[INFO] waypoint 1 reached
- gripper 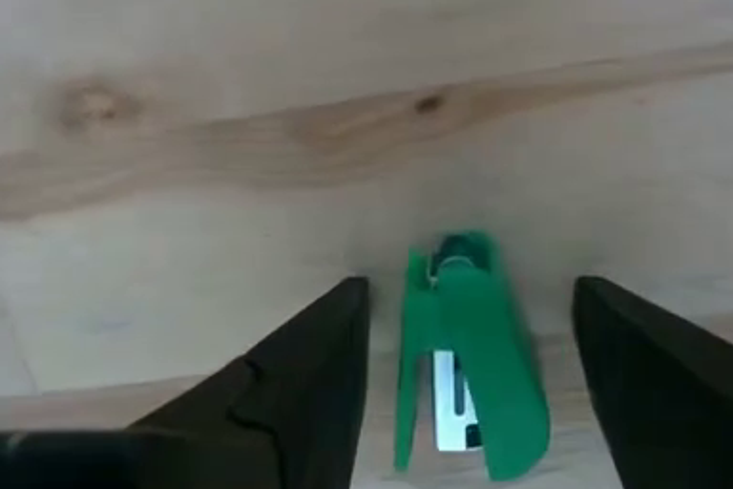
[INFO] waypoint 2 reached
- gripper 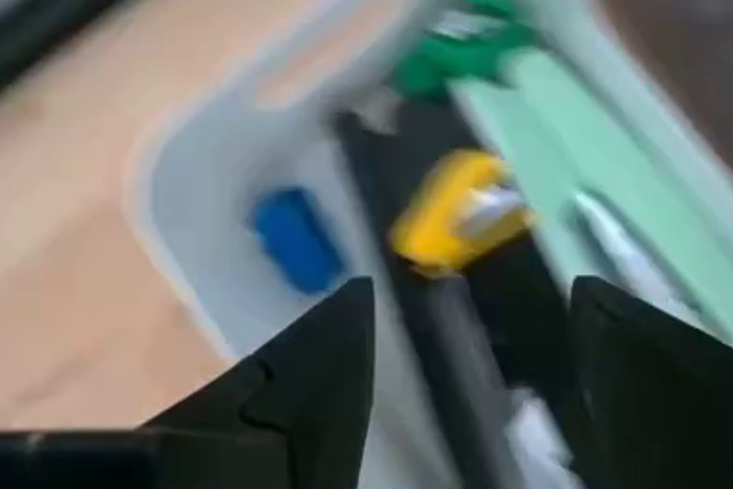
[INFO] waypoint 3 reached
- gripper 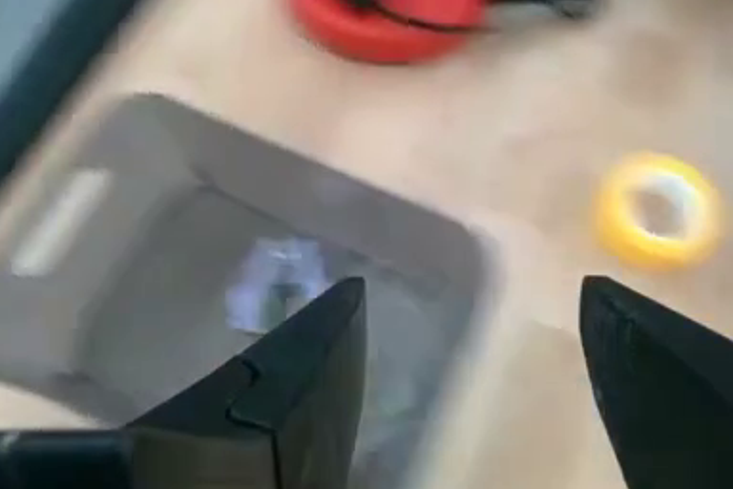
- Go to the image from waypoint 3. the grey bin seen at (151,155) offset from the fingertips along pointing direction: 20.1cm
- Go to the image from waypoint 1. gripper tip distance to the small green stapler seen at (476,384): 1.6cm
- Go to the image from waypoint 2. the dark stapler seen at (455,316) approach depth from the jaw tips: 7.3cm
